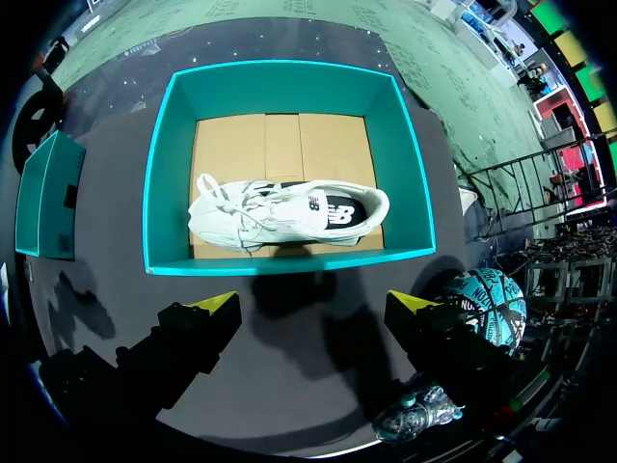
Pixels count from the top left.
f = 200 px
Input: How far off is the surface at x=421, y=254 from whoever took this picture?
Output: approximately 23.5cm
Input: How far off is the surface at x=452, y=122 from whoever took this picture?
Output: approximately 148.1cm
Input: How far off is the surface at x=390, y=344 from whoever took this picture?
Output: approximately 35.7cm
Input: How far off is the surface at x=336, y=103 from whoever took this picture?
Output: approximately 35.0cm
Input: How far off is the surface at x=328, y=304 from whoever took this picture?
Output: approximately 34.4cm
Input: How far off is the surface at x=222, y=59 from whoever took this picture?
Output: approximately 100.8cm
